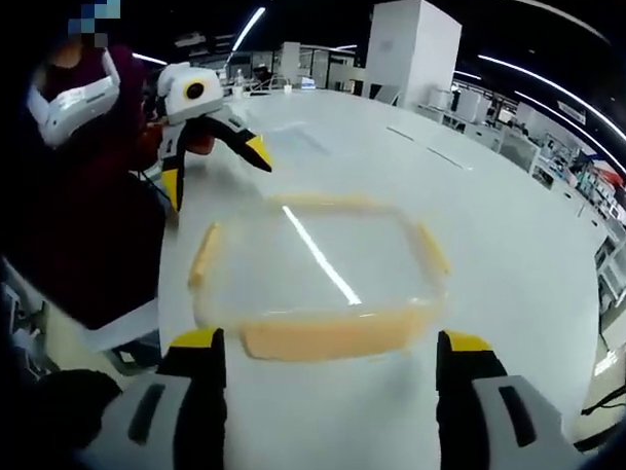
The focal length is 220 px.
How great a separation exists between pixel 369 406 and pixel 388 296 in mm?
87

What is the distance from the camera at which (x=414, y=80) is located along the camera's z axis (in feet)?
7.66

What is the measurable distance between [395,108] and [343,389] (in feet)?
4.49

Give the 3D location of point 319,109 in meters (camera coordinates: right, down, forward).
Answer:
(0.015, -0.491, 0.753)

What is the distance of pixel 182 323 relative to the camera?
13.1cm

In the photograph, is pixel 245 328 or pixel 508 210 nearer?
pixel 245 328

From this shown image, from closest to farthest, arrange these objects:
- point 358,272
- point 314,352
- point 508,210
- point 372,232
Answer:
point 314,352 → point 358,272 → point 372,232 → point 508,210

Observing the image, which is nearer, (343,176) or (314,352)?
(314,352)

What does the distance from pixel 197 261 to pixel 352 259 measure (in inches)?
5.48

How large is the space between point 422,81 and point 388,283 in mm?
3574

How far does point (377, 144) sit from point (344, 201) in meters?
0.27

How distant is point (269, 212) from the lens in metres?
0.23

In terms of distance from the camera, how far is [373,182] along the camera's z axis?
11.89 inches

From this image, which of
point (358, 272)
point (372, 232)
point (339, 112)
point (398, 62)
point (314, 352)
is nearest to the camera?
point (314, 352)

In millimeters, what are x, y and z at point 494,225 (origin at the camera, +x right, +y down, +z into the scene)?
(275, -16, 246)

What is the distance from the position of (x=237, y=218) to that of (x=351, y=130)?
0.44 metres

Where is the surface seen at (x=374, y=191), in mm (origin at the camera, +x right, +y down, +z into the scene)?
(82, -59, 281)

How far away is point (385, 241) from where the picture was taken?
20.8 centimetres

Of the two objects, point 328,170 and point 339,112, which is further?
point 339,112

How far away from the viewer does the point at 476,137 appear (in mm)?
1726

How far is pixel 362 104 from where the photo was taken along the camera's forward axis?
100.2 centimetres

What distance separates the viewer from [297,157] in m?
0.35

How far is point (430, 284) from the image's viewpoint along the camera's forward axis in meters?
0.17
